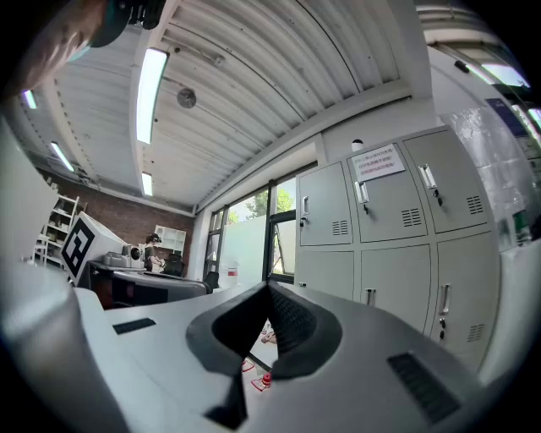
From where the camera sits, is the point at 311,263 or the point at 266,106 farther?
the point at 266,106

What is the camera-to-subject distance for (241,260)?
228.5 cm

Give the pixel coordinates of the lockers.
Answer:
(397,246)

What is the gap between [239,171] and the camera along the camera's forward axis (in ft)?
7.255

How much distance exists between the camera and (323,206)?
0.602m

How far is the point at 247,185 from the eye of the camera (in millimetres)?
2288

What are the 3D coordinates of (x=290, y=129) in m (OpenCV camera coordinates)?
(0.262, -1.153, 1.468)

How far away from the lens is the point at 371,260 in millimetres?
392

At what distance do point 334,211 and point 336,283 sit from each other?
318 millimetres

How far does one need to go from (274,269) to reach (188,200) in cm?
362.2

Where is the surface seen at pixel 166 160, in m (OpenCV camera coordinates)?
(-1.990, -1.106, 1.927)

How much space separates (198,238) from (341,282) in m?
3.930

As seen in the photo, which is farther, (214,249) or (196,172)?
(214,249)

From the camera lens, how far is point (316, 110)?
3.840 ft

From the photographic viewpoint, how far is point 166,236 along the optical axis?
3434 millimetres

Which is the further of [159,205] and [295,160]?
[159,205]

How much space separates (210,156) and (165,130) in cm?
83.2

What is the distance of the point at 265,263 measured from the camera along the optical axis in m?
1.704
